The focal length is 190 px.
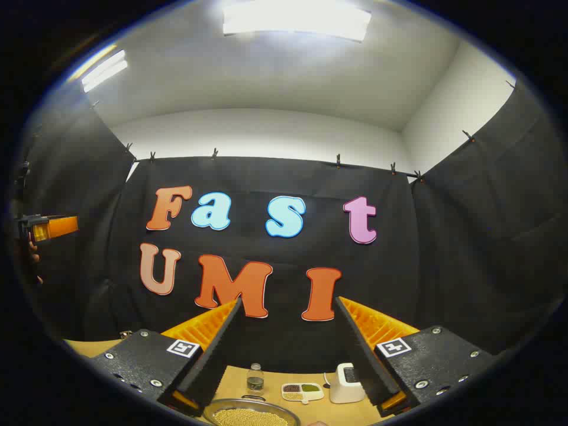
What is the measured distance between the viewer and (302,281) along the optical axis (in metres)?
0.786

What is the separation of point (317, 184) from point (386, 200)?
43.2 cm

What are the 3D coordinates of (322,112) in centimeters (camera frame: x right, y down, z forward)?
(52.3, -160.6, 228.4)

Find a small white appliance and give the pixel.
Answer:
[345, 383]

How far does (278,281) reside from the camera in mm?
781

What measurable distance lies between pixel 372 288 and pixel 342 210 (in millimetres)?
479

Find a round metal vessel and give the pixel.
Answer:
(251, 412)

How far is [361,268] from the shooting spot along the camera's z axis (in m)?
0.802

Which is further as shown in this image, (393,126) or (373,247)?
(393,126)

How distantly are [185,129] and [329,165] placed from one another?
198.5cm

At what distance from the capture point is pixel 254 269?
80.0cm

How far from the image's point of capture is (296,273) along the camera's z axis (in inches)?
31.52

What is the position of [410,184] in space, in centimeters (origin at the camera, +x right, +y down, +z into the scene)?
(90.1, -24.0, 111.9)

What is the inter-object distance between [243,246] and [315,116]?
2.346m

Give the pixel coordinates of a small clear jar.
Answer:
(255, 378)

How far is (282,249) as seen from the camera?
0.847 metres

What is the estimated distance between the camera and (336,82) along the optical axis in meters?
1.743

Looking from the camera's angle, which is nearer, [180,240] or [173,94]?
[180,240]

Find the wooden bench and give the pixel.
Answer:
[87, 347]

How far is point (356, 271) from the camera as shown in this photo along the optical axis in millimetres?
797

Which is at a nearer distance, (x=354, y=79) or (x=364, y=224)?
(x=364, y=224)
